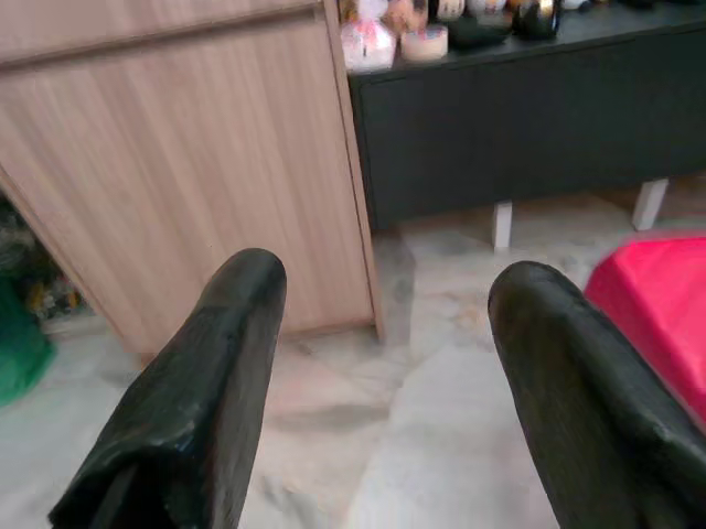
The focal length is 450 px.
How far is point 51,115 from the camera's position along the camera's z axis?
2.177 ft

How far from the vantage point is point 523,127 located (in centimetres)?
93.6

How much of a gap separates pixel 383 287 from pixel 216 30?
0.770m

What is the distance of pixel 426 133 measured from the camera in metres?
0.924

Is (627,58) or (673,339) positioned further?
(627,58)

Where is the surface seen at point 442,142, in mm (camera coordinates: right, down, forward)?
(182, -252, 940)

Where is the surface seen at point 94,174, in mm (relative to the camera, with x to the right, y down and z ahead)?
(-427, -145, 731)

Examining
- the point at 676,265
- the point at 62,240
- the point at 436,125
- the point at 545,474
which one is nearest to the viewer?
the point at 545,474

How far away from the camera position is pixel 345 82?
2.227 ft

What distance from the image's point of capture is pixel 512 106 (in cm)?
90.7

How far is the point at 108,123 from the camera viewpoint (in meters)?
0.680

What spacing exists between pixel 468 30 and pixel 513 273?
94.5cm

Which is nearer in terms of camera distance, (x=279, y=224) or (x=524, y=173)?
(x=279, y=224)

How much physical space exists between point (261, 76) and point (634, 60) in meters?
0.730

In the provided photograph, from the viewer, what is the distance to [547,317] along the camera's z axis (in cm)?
8.0

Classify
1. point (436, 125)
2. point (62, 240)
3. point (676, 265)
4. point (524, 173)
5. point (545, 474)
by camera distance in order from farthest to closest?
1. point (524, 173)
2. point (436, 125)
3. point (62, 240)
4. point (676, 265)
5. point (545, 474)

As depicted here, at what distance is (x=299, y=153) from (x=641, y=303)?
1.736ft

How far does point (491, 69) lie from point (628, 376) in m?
0.916

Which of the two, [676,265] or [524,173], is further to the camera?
[524,173]

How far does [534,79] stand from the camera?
879mm

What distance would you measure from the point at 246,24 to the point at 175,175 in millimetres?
270

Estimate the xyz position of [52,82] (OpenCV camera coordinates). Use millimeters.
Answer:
(-430, -257, 634)

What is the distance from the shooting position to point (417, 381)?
3.208 feet
